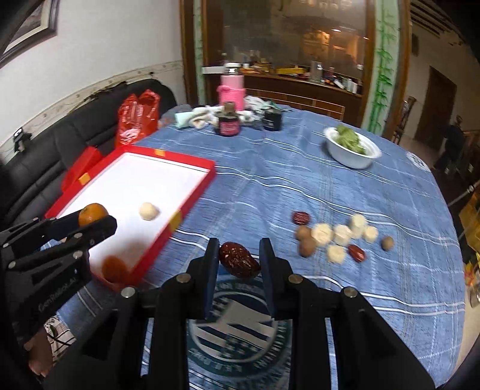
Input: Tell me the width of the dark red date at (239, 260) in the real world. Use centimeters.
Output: 1.9 centimeters
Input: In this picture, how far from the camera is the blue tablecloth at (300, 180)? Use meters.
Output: 0.321 meters
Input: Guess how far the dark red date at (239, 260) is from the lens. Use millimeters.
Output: 113 millimeters
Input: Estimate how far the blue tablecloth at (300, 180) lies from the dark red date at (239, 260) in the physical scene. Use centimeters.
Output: 24.7 centimeters
